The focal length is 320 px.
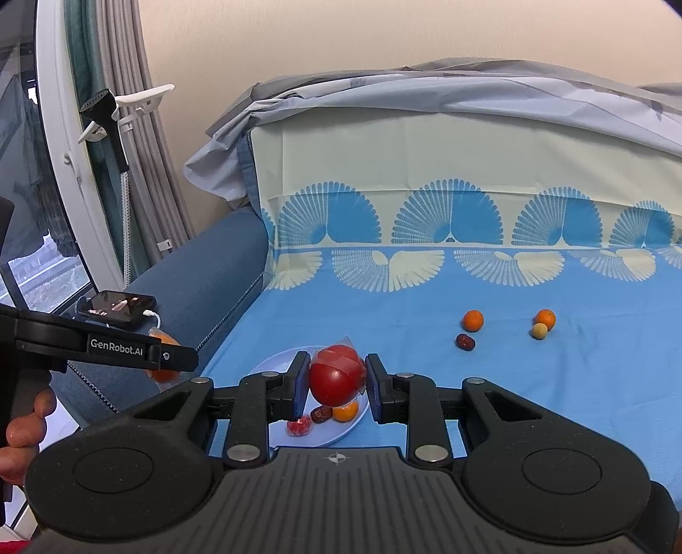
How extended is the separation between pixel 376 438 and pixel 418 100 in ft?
2.232

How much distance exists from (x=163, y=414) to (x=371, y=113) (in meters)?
0.760

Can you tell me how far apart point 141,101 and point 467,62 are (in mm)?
881

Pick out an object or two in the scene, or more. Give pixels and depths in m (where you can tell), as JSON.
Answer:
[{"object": "plastic-wrapped tomato", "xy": [337, 375], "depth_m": 0.124}, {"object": "grey cloth", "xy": [426, 94], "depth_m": 0.609}, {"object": "small orange fruit", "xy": [346, 411]}, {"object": "dark date", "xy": [321, 414]}]

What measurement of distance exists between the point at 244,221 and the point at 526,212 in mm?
710

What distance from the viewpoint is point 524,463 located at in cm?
4.8

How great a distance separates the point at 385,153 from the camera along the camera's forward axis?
70.4cm

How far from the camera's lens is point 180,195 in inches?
43.25

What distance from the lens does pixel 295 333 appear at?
1.965 ft

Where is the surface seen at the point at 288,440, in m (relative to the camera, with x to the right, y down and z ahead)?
(-0.065, 0.202, 0.381)

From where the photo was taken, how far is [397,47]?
69.4 centimetres

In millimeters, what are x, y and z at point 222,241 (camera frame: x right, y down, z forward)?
(-268, -103, 702)

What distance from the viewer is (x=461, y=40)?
636 millimetres

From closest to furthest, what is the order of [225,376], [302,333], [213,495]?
[213,495] < [225,376] < [302,333]

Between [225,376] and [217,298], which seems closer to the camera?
[225,376]

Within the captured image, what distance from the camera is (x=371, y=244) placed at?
0.783 meters

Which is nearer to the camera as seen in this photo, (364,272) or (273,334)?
(273,334)

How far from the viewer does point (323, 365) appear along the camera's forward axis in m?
0.127
